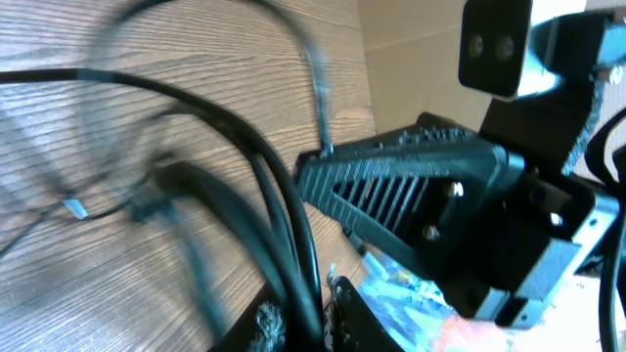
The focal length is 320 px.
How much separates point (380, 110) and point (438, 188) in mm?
825

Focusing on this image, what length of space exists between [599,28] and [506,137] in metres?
0.053

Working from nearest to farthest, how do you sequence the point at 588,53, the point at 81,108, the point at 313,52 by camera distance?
the point at 588,53 → the point at 81,108 → the point at 313,52

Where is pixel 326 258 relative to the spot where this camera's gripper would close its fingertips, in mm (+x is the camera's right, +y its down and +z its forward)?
(26, 135, 557)

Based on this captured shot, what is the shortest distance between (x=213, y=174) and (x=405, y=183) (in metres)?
0.323

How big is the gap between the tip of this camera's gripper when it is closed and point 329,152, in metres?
0.058

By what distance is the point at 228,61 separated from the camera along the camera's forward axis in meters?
0.442

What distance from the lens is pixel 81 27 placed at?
0.936 feet

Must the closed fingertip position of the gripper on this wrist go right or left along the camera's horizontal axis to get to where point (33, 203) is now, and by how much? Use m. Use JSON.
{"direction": "left", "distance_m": 0.223}

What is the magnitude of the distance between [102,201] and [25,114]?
9.1cm

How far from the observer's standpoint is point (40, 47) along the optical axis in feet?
0.851

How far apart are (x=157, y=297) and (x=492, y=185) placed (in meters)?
0.342

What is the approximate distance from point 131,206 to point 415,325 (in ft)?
3.512

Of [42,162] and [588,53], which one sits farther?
[42,162]

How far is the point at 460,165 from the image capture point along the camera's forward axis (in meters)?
0.126

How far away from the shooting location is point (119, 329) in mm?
302

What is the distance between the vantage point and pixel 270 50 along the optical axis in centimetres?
52.5

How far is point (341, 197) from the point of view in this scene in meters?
0.134

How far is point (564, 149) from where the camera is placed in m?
0.126

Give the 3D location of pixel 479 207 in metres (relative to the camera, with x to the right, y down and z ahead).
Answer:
(0.069, 0.013, 0.131)

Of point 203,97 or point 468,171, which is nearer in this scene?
point 468,171

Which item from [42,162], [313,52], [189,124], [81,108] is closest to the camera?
[42,162]

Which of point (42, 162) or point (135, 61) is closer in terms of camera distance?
point (42, 162)

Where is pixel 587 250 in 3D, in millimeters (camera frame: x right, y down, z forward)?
(105, 28, 120)

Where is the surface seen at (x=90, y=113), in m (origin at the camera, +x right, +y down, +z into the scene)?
(-0.205, -0.057, 0.289)

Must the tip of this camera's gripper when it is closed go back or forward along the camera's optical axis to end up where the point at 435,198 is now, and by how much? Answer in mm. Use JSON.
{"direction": "forward", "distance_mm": 42}

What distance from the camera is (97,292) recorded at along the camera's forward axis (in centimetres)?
28.7
